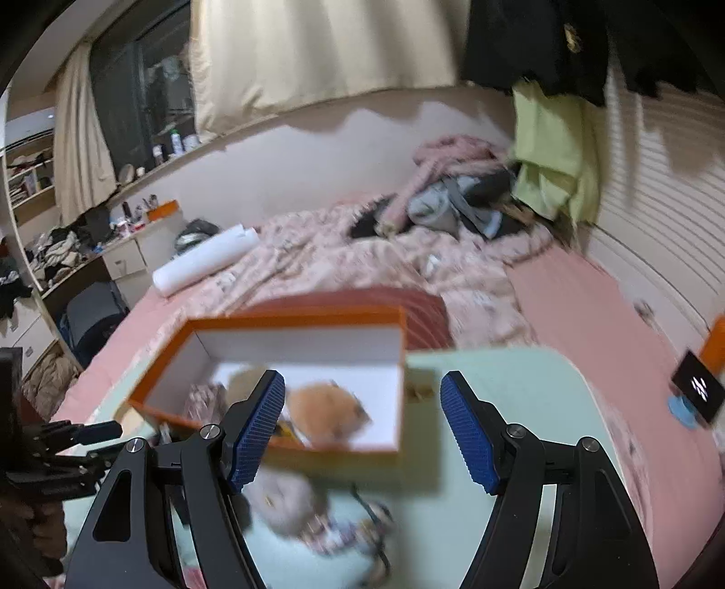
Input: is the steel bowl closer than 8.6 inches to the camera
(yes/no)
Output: not visible
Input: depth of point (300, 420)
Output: 7.5 inches
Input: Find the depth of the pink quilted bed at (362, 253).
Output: 22.3 inches
